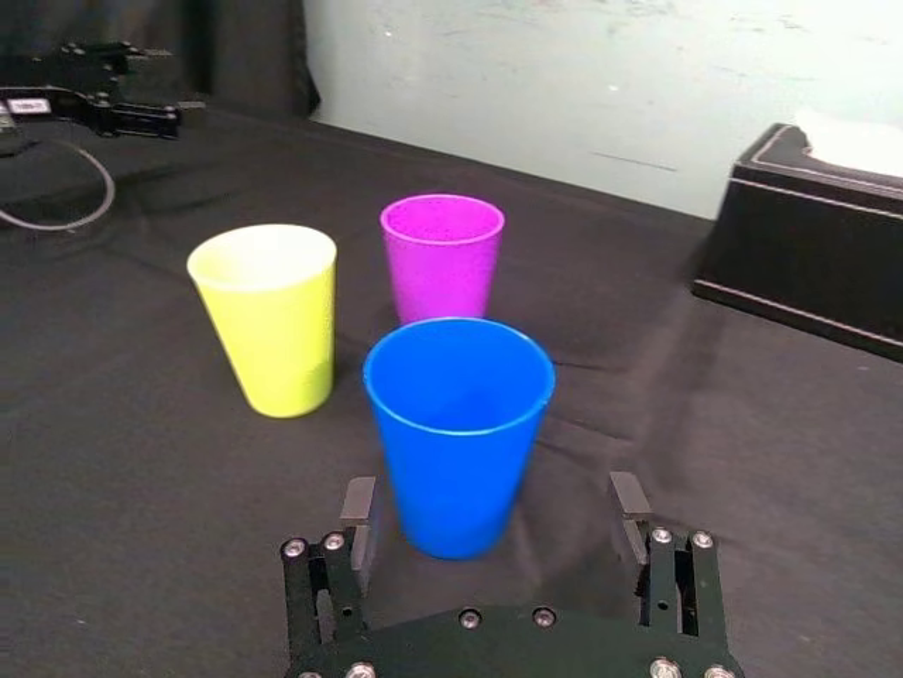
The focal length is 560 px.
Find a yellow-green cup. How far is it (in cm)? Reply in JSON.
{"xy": [274, 264], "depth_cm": 27.8}
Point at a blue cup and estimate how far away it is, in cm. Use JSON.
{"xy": [459, 387], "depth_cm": 23.0}
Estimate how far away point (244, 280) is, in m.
0.274
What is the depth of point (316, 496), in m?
0.245
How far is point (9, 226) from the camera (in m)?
0.446
